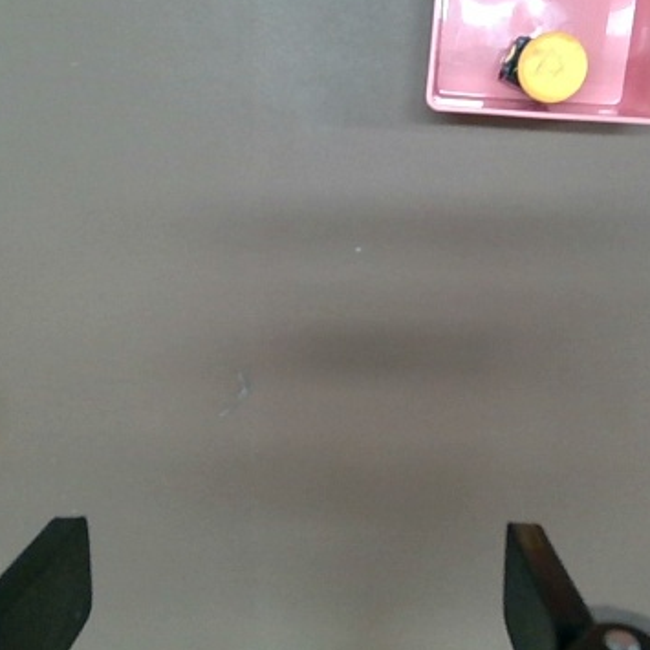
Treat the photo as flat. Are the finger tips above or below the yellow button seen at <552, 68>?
below
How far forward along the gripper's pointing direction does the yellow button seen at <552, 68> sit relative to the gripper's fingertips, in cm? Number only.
25.7
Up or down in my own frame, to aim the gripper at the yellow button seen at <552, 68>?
up
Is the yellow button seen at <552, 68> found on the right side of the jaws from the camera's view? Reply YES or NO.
YES
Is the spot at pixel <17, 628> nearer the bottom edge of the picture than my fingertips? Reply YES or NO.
YES
